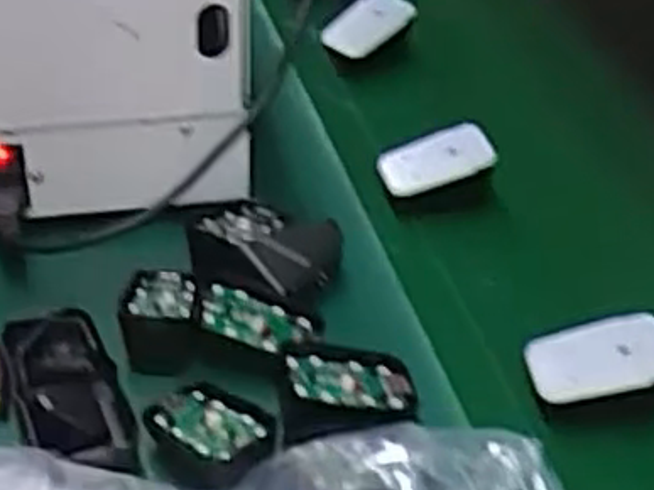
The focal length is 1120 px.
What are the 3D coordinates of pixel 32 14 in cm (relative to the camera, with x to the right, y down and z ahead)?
(-16.1, -12.7, 60.5)

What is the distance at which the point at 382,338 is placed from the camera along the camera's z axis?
2.001ft

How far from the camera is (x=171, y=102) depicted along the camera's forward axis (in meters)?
0.651

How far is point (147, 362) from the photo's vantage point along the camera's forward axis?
0.598 m

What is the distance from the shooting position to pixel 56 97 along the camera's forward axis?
2.085 ft

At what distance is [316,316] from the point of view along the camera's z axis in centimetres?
61.4

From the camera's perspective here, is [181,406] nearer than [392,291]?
Yes

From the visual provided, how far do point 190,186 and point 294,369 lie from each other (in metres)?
0.167

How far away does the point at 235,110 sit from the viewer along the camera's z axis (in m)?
0.661

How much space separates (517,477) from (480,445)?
0.023 m

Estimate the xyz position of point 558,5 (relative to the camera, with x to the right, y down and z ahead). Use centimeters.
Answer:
(25.6, -26.7, 129.9)

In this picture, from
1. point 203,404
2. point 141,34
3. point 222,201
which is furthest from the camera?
point 222,201

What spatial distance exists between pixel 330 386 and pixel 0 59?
260 mm

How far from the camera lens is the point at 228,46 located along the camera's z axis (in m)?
0.637

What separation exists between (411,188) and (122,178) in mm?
185

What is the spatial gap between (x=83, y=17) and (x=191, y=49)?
0.064 meters

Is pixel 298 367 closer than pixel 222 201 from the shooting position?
Yes

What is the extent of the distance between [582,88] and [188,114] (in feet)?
2.443

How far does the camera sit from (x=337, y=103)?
86.6 centimetres

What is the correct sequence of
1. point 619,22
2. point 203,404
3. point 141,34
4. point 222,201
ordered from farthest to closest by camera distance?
point 619,22, point 222,201, point 141,34, point 203,404

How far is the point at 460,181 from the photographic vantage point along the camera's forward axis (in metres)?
0.720

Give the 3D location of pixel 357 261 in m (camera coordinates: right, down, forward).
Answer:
(0.017, 0.010, 0.664)

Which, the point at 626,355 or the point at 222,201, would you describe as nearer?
the point at 626,355
